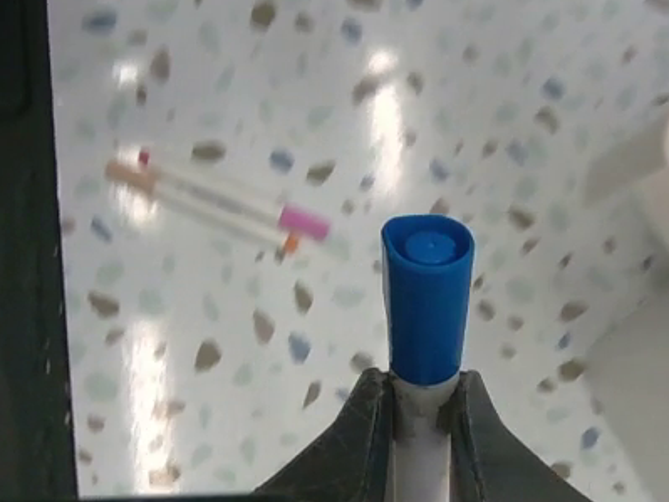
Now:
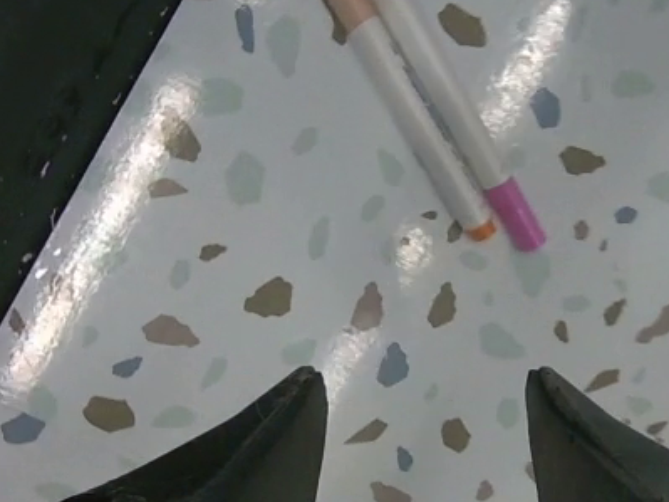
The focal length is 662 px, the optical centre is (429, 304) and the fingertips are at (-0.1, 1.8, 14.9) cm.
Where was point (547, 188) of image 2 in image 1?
[313, 198]
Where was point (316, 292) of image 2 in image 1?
[229, 336]
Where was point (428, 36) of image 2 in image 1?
[191, 171]
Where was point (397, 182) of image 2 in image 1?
[229, 251]
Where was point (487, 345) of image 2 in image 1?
[342, 303]
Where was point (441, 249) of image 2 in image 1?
[279, 269]
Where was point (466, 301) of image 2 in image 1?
[313, 286]
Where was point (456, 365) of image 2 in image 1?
[333, 325]
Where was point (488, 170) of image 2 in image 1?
[271, 212]
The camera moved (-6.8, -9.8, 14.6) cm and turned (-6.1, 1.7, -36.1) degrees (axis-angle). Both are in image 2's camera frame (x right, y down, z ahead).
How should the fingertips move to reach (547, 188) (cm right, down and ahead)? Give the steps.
Same point in image 1: (313, 198)
Lens distortion: small
With the camera's turn undone = (313, 198) rotated by (6.1, -1.7, 36.1) degrees = (400, 72)
Shift in x = 400 − 547 = -147 px
Pixels from centre = 400 − 429 = -29 px
Depth = (focal length × move right − pixels from centre × move ahead) ÷ shift = (662 × (-6.8) − (-29) × 14.6) ÷ (-147) = (-4501.6 − (-423.4)) ÷ (-147) = -4078.2 ÷ (-147) = 27.7 cm
Right of the camera = (x − centre x) × depth ÷ focal length = (547 − 429) × 27.7 ÷ 662 = 4.9 cm
Down from the camera = (y − centre y) × depth ÷ focal length = (188 − 304) × 27.7 ÷ 662 = -4.9 cm
From the fingertips = (right, down, depth) − fingertips = (4.9, -4.9, 27.7) − (-0.1, 1.8, 14.9) = (5.0, -6.7, 12.8) cm
If I closed now, would that point be between the fingertips? no
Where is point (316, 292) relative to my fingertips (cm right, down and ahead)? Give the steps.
Same point in image 1: (229, 336)
Lens distortion: small
With the camera's turn undone = (229, 336) rotated by (6.1, -1.7, 36.1) degrees = (248, 137)
Shift in y = 137 − 292 = -155 px
Pixels from centre = 137 − 304 = -167 px
Depth = (focal length × move down − pixels from centre × move ahead) ÷ shift = (662 × (-9.8) − (-167) × 14.6) ÷ (-155) = (-6487.6 − (-2438.2)) ÷ (-155) = -4049.4 ÷ (-155) = 26.1 cm
Right of the camera = (x − centre x) × depth ÷ focal length = (316 − 429) × 26.1 ÷ 662 = -4.5 cm
Down from the camera = (y − centre y) × depth ÷ focal length = (292 − 304) × 26.1 ÷ 662 = -0.5 cm
From the fingertips = (right, down, depth) − fingertips = (-4.5, -0.5, 26.1) − (-0.1, 1.8, 14.9) = (-4.4, -2.3, 11.2) cm
If I closed now, would that point be between the fingertips? no
